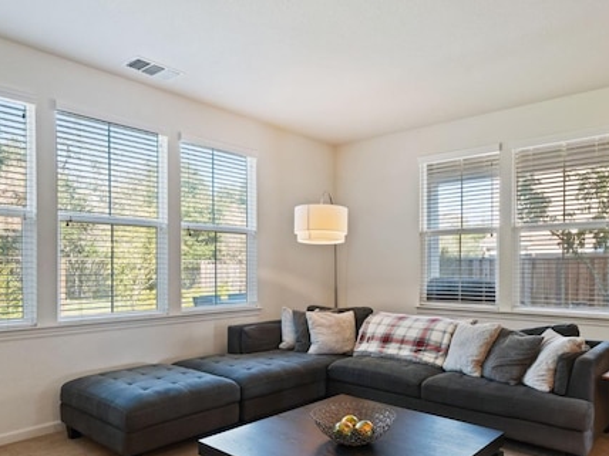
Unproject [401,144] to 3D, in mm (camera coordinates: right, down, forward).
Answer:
(1105, -932, 5355)

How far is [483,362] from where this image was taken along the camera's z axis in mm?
3376

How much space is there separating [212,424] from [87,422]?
798 mm

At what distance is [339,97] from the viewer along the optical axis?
4.40 meters

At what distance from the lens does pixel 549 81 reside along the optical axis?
385cm

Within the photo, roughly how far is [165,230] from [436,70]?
2649 mm

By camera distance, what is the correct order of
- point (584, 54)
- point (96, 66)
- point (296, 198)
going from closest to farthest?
1. point (584, 54)
2. point (96, 66)
3. point (296, 198)

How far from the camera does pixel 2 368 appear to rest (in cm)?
342

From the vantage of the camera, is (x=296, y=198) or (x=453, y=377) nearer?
(x=453, y=377)

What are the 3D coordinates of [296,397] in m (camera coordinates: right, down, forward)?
(-0.06, 1.38, 3.82)

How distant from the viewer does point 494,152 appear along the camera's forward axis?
4580mm

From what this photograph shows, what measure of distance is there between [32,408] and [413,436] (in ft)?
9.07

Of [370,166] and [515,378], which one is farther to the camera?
[370,166]

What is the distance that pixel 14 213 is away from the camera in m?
3.57

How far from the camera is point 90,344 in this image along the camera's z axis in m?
3.83

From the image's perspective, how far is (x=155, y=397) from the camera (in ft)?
9.94

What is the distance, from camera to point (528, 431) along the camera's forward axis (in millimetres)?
2853

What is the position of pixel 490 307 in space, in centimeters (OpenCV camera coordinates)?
(183, 78, 451)

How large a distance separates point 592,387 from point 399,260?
8.88 feet

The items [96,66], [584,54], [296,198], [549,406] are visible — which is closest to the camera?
[549,406]

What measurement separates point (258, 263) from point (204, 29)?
2.46 m

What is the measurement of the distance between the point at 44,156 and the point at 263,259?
2.20m
